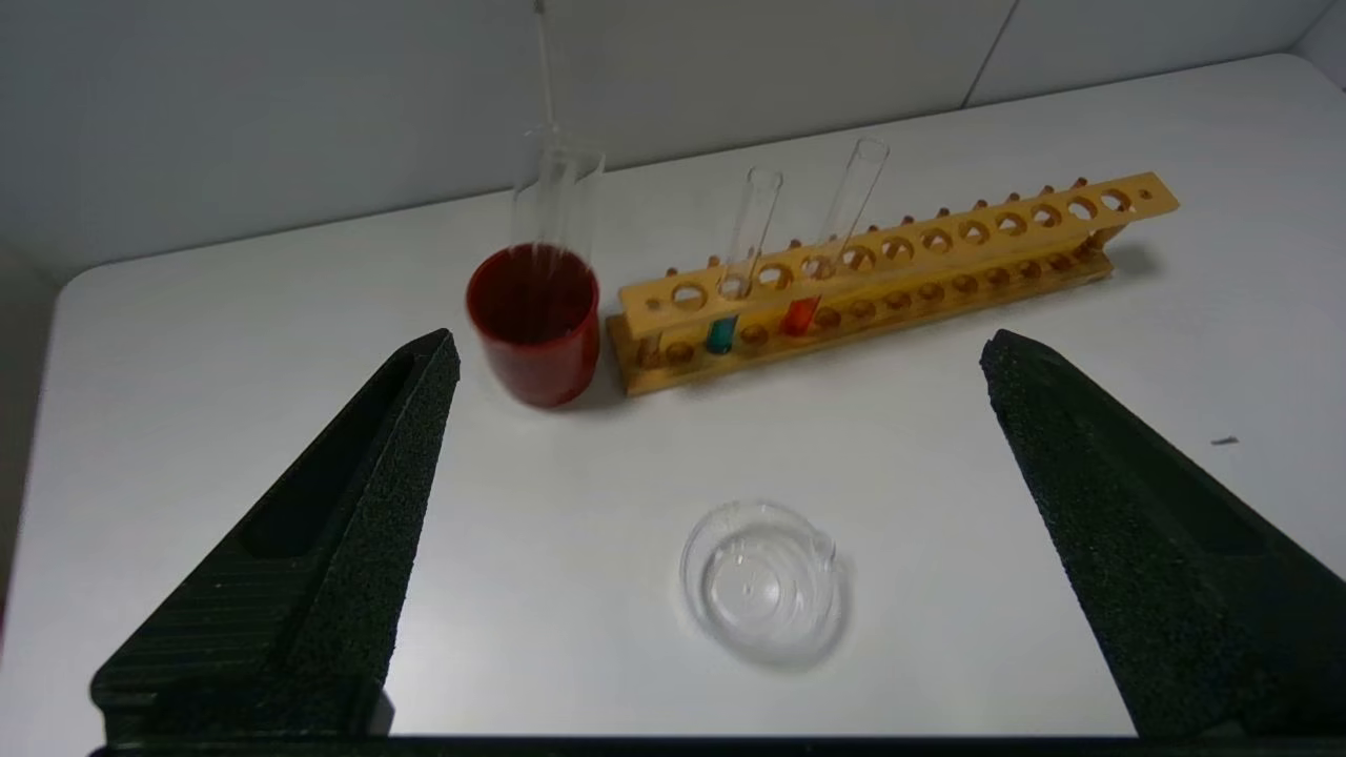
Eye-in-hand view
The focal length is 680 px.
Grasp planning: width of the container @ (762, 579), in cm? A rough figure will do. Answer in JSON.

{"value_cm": 11}

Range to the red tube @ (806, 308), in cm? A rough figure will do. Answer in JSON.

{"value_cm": 48}

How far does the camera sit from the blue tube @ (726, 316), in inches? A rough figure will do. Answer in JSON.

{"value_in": 17}

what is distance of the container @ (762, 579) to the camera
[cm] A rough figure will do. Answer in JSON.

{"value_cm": 43}

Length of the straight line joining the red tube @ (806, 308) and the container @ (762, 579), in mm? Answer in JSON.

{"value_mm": 188}

